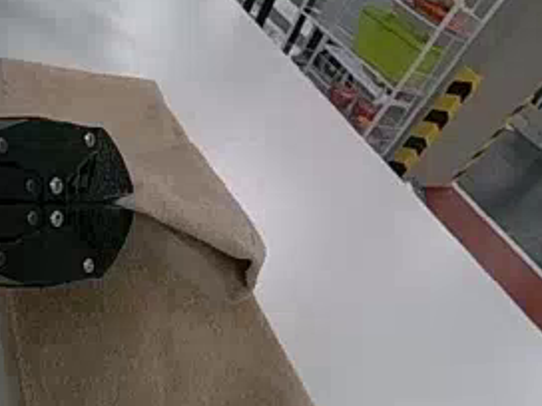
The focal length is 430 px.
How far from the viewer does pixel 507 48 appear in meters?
2.21

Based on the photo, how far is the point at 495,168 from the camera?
14.061 feet

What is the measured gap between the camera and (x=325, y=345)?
362mm

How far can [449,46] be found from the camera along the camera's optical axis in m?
1.74

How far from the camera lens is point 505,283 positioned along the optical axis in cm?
254.0

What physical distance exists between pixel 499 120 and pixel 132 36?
271.6cm

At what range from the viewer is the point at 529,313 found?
7.909ft

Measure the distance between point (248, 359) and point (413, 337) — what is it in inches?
7.72

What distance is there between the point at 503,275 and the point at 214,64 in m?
2.53

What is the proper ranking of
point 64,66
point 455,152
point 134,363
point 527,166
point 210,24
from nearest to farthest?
point 134,363 < point 64,66 < point 210,24 < point 455,152 < point 527,166

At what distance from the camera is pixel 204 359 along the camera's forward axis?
292 millimetres

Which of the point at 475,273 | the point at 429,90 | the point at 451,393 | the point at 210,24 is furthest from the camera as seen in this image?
the point at 429,90

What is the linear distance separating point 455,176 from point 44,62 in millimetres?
3020

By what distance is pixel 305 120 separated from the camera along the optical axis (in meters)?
0.69

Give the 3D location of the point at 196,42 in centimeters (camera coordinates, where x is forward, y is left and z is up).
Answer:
(71.7, 12.4, 26.7)

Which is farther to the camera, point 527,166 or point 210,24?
point 527,166

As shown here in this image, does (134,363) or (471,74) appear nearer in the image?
(134,363)

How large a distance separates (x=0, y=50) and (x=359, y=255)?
44.1 cm

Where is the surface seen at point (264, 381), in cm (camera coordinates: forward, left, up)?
(28.9, 0.5, -11.9)

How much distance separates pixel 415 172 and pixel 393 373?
254.9cm

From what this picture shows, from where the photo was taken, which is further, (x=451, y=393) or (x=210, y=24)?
(x=210, y=24)

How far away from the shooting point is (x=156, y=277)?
1.052 feet

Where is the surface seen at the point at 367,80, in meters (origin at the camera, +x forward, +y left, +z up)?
(2.341, -0.526, 0.668)
